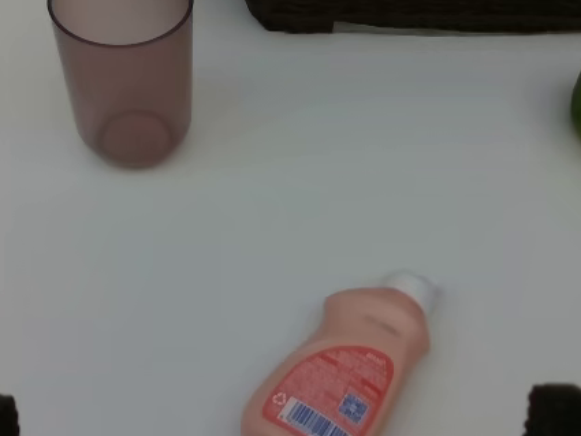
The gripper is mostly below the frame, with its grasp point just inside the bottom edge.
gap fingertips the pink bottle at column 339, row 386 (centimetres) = 24.5
